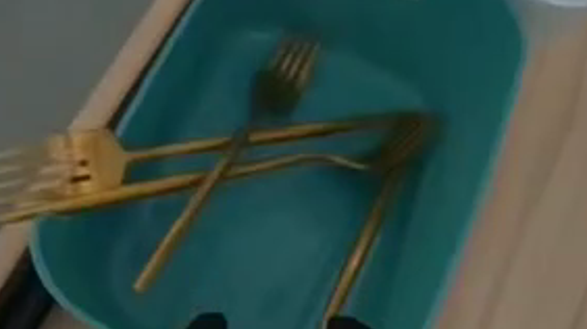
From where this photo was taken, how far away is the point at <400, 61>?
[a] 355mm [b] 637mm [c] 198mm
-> [a]
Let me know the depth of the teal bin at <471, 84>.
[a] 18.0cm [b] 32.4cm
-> [b]
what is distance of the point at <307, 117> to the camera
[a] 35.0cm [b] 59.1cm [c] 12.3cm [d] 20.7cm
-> [a]
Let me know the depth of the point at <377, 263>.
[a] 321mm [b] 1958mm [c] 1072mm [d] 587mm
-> [a]
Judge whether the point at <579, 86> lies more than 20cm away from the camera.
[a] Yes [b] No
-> [a]
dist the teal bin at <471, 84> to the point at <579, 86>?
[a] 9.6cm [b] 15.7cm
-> [a]
